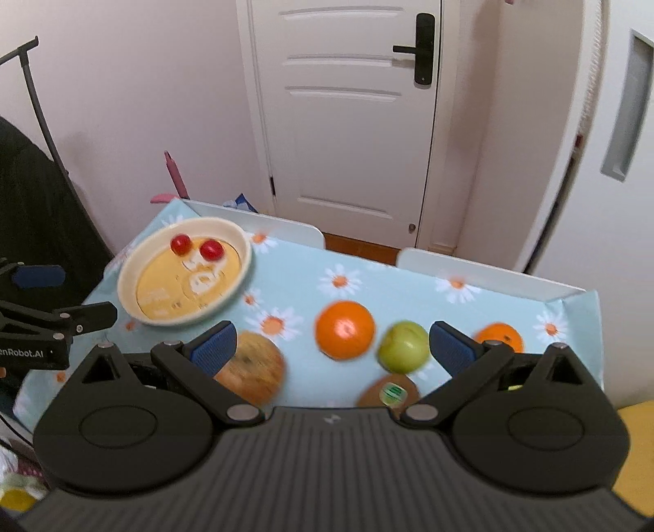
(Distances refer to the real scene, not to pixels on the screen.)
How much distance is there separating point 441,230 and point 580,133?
1.128 metres

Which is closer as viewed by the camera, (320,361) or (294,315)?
(320,361)

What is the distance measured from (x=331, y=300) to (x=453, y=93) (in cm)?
95.8

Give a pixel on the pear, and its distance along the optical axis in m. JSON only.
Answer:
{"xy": [256, 368], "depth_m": 0.243}

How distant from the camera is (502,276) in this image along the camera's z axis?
341 millimetres

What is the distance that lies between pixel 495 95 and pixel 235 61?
1.027m

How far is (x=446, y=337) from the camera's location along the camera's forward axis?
115mm

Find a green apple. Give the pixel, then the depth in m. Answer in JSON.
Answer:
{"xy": [403, 346], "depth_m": 0.269}

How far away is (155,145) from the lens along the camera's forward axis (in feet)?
2.832

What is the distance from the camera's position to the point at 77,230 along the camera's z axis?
0.532 m

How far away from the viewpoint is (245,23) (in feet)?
3.238

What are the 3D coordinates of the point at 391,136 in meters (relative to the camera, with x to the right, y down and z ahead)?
(0.246, -0.460, 1.152)

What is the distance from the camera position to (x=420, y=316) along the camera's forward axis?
34.2 centimetres

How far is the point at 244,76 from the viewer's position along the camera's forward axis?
3.824 ft

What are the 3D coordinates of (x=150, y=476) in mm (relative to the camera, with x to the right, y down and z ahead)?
(-30, 37, 33)

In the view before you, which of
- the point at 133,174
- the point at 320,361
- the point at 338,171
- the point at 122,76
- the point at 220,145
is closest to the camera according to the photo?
the point at 320,361

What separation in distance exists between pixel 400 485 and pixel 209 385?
0.051 metres

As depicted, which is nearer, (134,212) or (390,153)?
(134,212)

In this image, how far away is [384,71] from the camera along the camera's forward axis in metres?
0.985

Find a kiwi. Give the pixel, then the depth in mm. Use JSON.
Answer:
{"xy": [388, 393], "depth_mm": 241}
